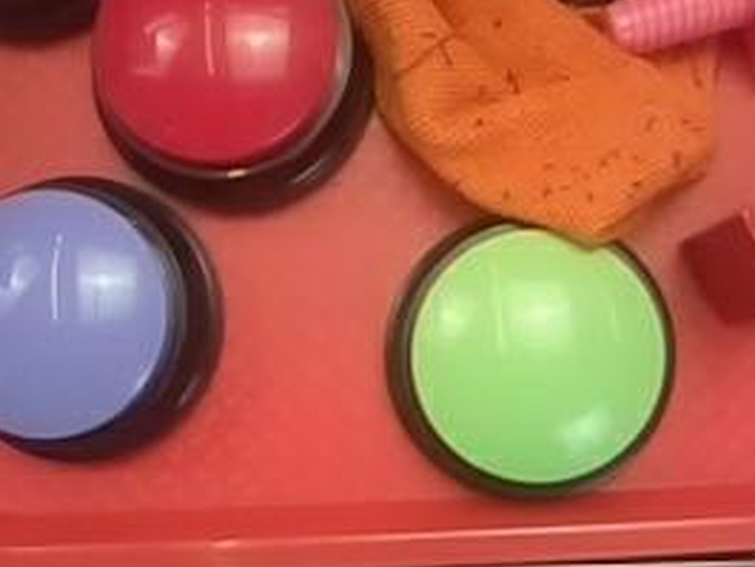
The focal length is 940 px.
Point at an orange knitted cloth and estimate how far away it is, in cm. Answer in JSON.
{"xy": [554, 129], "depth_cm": 26.0}
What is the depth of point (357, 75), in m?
0.281
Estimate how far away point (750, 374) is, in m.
0.295
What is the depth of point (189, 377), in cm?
28.9
